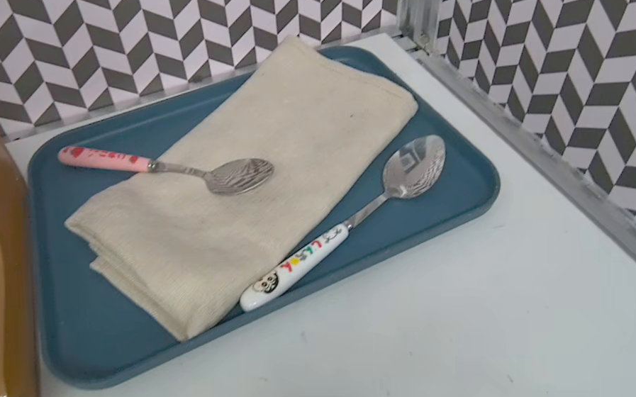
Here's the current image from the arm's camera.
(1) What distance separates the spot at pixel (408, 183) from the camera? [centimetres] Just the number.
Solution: 35.2
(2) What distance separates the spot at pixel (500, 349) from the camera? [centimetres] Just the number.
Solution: 29.0
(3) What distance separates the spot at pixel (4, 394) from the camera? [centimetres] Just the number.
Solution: 22.2
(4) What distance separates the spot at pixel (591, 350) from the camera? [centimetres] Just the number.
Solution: 29.7
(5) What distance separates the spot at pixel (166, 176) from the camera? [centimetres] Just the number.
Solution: 36.3
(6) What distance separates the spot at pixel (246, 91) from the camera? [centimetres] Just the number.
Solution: 43.9
